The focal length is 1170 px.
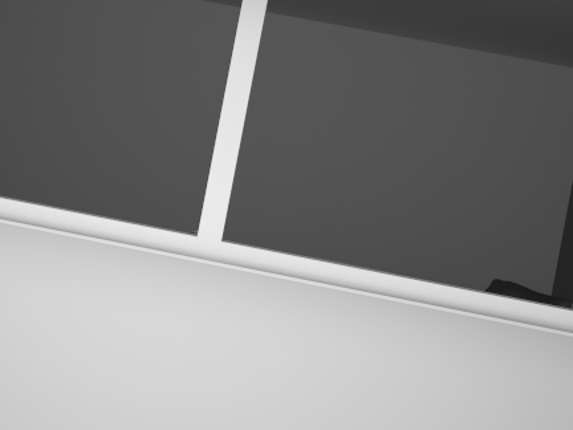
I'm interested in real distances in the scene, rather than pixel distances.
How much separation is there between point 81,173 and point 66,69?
33.9 inches

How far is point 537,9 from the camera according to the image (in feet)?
24.0

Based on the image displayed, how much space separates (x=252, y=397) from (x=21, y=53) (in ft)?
19.6

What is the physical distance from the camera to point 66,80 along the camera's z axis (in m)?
9.45

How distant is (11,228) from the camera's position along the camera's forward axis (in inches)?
163

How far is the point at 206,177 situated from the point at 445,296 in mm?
5782

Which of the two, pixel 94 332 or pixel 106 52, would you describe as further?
pixel 106 52

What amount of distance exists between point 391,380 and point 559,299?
10.9 feet

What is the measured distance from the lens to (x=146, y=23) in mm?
9450

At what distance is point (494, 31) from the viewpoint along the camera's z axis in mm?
8421

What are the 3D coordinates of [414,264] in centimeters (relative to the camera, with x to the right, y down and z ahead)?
(102, 39, 958)

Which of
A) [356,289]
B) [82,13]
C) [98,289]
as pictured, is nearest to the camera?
[356,289]

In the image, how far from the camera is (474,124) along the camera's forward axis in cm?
955

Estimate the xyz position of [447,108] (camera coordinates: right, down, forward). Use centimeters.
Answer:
(129, -86, 955)

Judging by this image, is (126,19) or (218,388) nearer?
(218,388)

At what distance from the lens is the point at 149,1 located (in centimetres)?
945

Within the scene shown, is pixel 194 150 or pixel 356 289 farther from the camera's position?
pixel 194 150

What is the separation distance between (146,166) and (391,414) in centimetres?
561

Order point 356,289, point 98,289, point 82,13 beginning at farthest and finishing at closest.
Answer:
point 82,13 → point 98,289 → point 356,289

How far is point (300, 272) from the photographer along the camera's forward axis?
3.85m

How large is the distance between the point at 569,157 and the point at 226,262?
6.30 m

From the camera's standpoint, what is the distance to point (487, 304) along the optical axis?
3873mm

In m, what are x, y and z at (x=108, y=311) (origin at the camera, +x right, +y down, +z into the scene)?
(-0.64, 0.34, 4.16)
